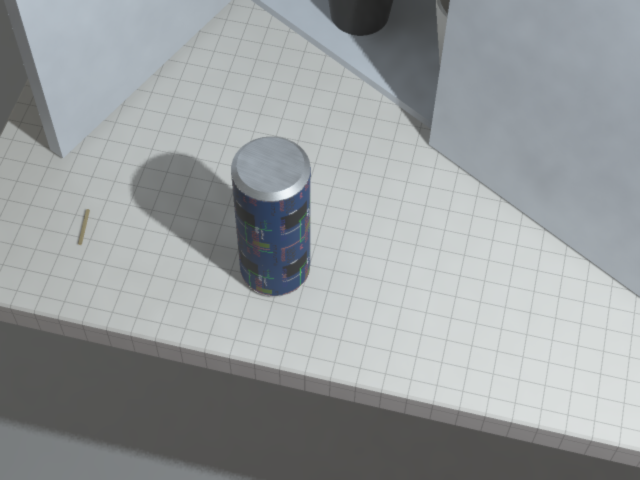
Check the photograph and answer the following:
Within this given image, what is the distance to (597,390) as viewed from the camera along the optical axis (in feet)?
2.725

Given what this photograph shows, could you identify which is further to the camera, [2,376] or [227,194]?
[2,376]

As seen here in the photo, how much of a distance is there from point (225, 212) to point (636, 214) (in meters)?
0.311

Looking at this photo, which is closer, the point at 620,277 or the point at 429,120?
the point at 620,277

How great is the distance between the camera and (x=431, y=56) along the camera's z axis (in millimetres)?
987

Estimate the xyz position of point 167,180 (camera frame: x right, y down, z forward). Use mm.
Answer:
(-121, -47, 925)

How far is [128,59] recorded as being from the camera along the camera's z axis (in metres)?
0.936

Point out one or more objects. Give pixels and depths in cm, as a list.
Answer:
- can [272,214]: 77.2 cm

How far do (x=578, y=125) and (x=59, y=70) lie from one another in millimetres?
380

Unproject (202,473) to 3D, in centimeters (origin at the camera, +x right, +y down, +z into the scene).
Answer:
(-14.6, 29.0, 144.6)

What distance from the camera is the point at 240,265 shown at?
2.830 ft

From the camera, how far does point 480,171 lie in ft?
3.000

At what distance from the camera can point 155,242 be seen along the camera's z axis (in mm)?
894

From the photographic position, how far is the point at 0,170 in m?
0.929

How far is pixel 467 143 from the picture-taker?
90.2 centimetres

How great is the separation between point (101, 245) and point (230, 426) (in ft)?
2.083

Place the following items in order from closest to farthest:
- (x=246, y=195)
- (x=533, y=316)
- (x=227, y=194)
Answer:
(x=246, y=195), (x=533, y=316), (x=227, y=194)

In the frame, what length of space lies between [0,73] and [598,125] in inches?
48.47
